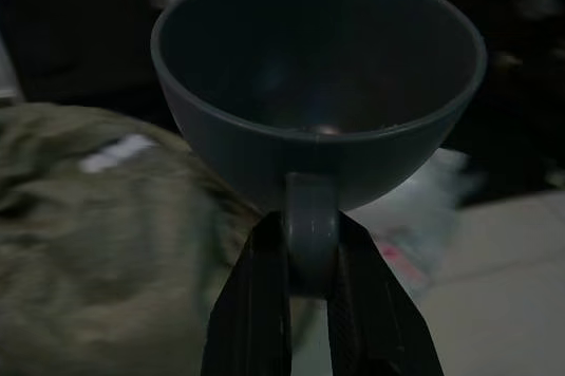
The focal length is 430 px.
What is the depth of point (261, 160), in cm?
10.3
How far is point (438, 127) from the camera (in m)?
0.11
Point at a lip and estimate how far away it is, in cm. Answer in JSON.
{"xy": [455, 102], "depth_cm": 10.6}
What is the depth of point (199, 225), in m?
0.58
